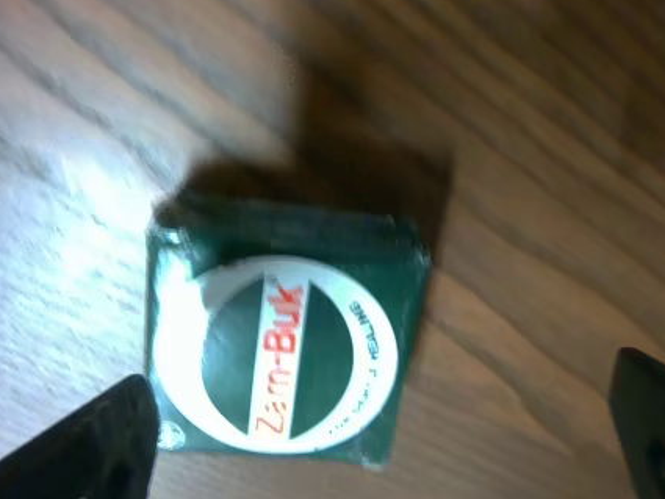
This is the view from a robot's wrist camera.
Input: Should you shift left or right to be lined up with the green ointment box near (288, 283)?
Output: Left.
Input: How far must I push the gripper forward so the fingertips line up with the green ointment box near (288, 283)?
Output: Approx. 19 mm.
